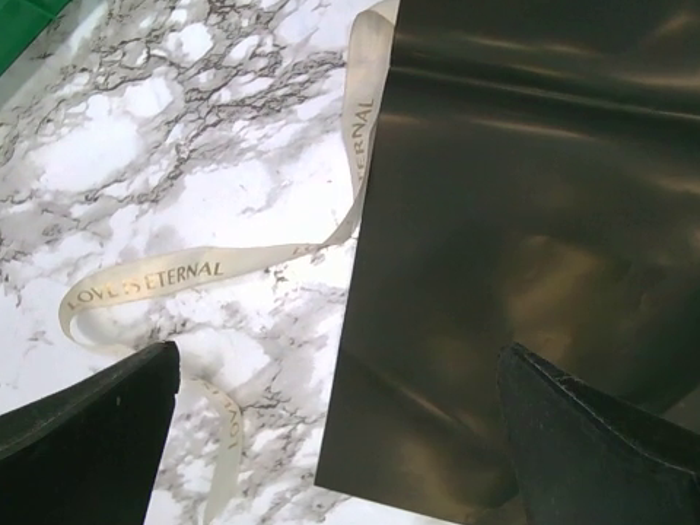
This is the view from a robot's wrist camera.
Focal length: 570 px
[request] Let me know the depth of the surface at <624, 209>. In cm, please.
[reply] Roughly 31.2 centimetres.
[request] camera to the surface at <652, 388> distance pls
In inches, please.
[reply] Roughly 12.4 inches.
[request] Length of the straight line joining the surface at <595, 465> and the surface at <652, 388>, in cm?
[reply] Roughly 26.4 centimetres.
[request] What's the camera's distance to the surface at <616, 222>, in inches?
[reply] Roughly 12.3 inches.
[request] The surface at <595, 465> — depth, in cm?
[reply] Roughly 8.8 centimetres.
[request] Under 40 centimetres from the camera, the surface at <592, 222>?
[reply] Yes.
